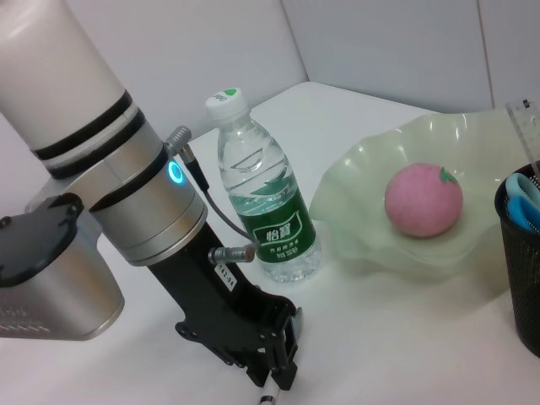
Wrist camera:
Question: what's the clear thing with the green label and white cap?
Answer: a water bottle

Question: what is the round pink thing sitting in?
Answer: a pale green wavy-edged bowl

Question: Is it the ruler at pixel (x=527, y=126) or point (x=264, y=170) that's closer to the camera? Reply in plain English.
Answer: Closer: the ruler at pixel (x=527, y=126)

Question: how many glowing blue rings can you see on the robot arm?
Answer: there is one glowing blue ring.

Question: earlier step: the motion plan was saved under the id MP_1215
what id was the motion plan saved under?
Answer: MP_1215

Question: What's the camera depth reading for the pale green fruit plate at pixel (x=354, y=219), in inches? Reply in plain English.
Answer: I'd estimate 18.5 inches.

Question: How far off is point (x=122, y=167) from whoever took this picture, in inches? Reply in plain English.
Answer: It's roughly 9.9 inches from the lens.

